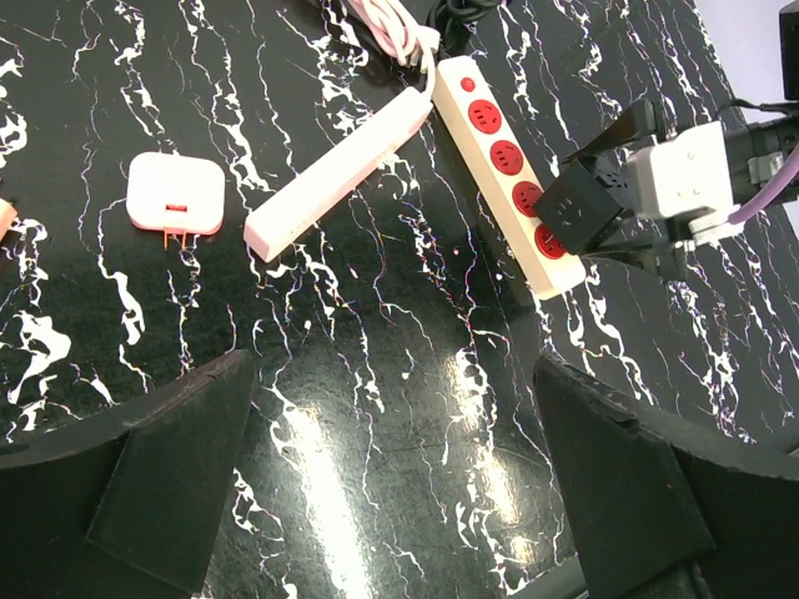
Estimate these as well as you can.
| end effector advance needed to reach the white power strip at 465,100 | 36 cm |
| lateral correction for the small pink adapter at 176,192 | left |
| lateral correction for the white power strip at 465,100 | right |
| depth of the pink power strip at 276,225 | 35 cm |
